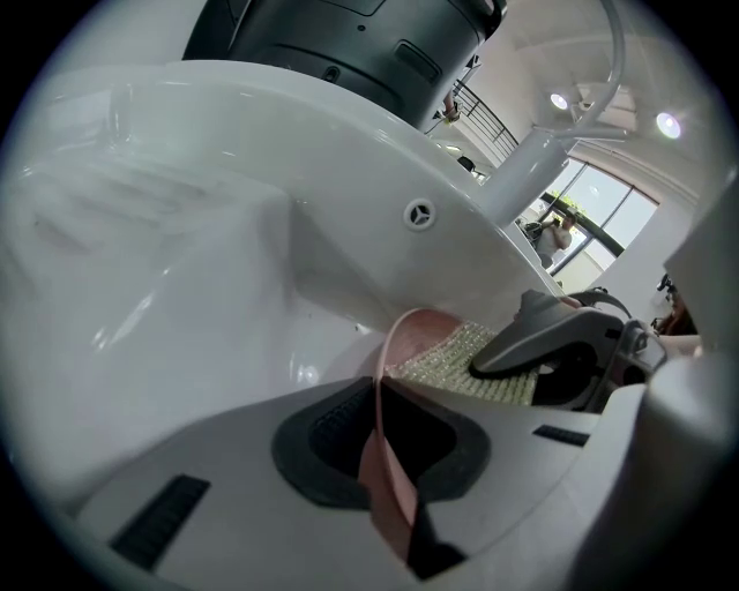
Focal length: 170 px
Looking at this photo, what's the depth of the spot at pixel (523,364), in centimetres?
Close to 9.0 cm.
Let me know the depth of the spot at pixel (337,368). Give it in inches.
I'd estimate 5.5 in.
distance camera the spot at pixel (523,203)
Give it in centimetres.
Looks like 13.6 cm.
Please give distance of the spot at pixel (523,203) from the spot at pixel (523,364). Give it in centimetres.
Around 15.9 cm.
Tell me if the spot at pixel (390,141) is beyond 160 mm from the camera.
no
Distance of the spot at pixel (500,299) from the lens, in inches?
Depth: 8.1 in.
